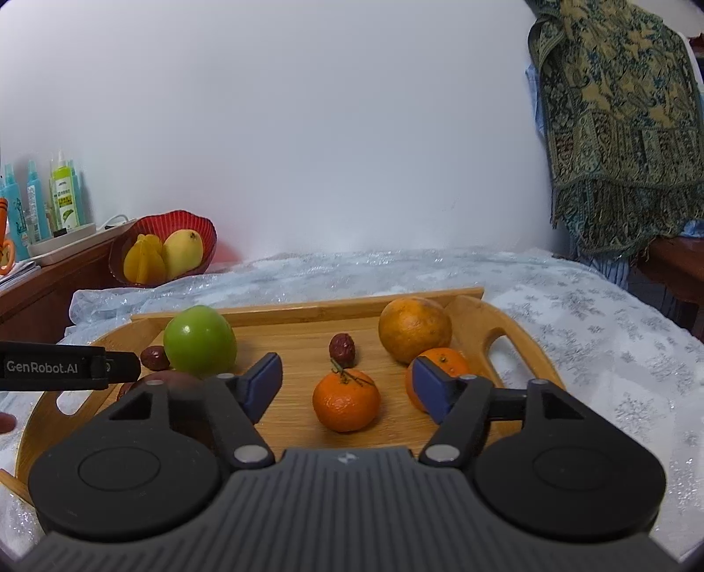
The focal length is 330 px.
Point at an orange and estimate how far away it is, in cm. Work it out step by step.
Pixel: (346, 398)
Edge pixels: (313, 407), (380, 393)
Size in the image = √((380 - 313)² + (407 - 393)²) = 68 px
Actual size ≈ 4.0 cm
Distance from the camera = focal length · actual size / size in the image = 330 · 4.0 / 68 = 19.4 cm
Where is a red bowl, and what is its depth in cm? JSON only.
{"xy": [159, 225], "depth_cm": 59.8}
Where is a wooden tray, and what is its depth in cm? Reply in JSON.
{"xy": [299, 332], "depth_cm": 29.9}
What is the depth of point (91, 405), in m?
0.196
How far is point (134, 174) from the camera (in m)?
0.637
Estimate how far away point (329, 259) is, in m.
0.543
